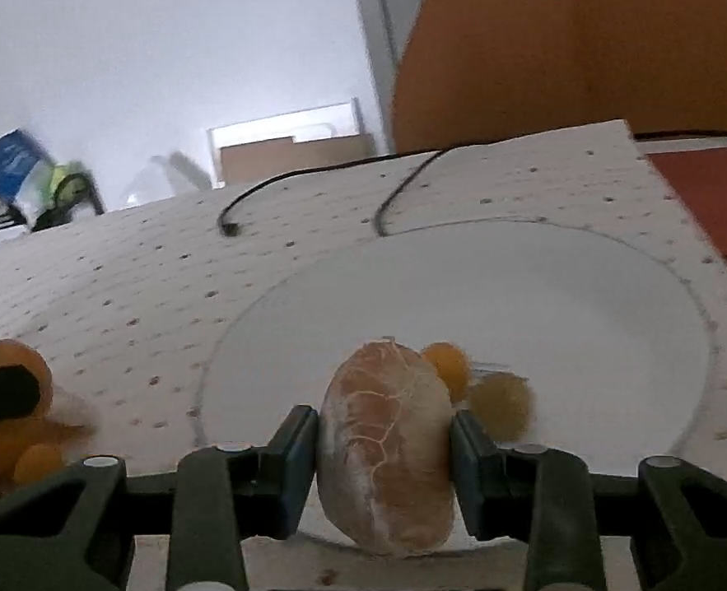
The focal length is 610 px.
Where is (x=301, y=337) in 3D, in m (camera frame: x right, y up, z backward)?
(-0.029, -0.019, -0.286)

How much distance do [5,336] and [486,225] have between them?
35.5 centimetres

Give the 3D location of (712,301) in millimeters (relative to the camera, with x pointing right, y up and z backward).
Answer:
(171, -4, -268)

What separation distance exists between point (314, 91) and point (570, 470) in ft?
5.588

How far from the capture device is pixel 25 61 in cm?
170.9

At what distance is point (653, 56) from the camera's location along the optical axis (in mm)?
623

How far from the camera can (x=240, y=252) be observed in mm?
440

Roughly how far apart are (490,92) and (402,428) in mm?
605

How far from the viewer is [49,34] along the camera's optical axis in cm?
165.6

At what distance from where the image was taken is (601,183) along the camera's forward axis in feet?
1.362

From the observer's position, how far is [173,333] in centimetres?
36.0

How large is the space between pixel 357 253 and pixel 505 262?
0.248 ft

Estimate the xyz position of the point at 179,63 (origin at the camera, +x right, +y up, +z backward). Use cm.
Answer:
(-54.8, 67.6, -167.0)

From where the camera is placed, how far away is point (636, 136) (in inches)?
19.49

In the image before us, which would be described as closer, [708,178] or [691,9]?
[708,178]

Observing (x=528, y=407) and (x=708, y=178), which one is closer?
(x=528, y=407)

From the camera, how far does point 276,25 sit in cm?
158.8

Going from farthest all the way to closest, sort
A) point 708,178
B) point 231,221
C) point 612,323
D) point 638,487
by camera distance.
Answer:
point 231,221 > point 708,178 > point 612,323 > point 638,487

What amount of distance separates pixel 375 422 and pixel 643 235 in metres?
0.280

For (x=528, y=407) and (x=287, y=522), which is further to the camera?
(x=528, y=407)

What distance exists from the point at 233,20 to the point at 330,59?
30.4 cm

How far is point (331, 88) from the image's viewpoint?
1.661 metres

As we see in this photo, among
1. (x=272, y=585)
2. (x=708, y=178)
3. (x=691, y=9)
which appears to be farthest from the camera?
(x=691, y=9)
